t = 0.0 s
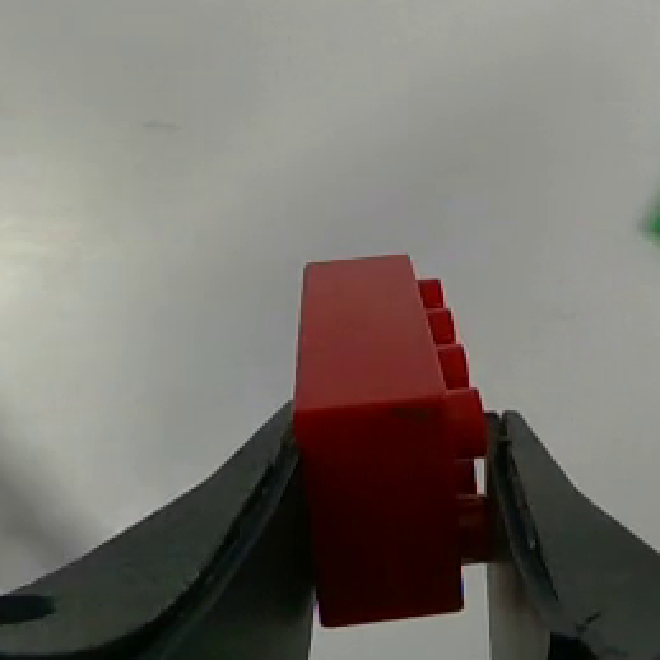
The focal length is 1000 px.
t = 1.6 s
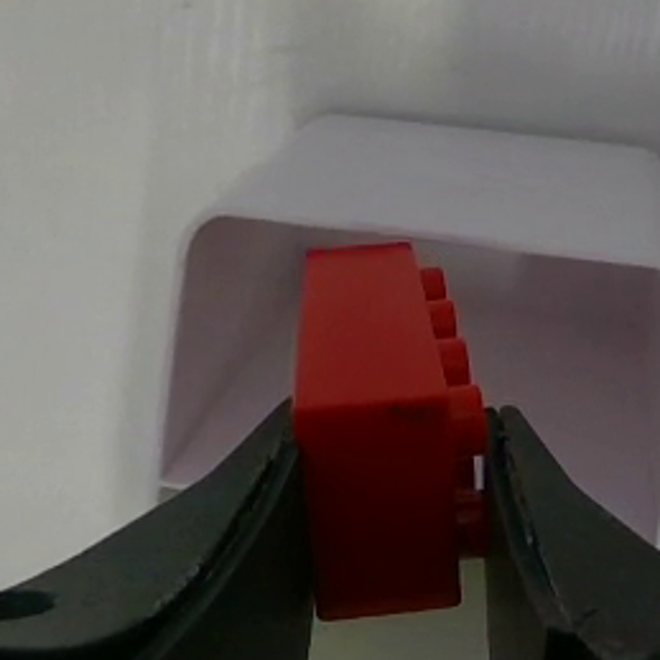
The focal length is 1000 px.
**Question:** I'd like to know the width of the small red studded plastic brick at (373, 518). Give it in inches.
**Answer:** About 0.9 inches

